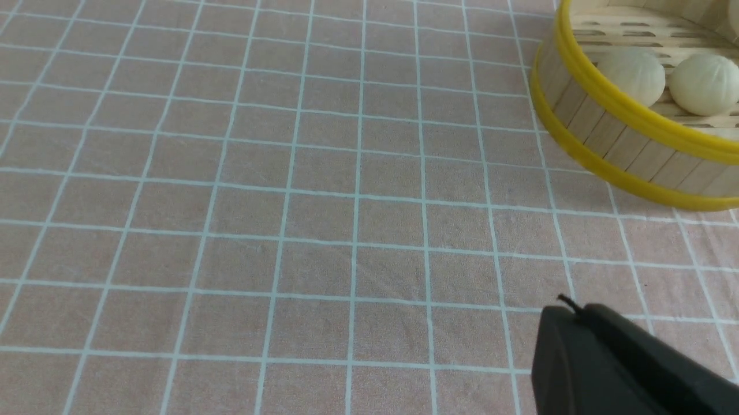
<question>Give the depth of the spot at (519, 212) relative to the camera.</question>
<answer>Approx. 0.373 metres.</answer>
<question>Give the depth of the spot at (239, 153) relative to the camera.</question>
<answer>Approx. 0.375 metres.</answer>
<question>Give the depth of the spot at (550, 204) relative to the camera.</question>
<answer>Approx. 0.380 metres.</answer>
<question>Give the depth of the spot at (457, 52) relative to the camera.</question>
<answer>Approx. 0.466 metres.</answer>
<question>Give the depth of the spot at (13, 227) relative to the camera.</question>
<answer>Approx. 0.322 metres.</answer>
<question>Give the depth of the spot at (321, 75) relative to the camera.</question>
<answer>Approx. 0.429 metres.</answer>
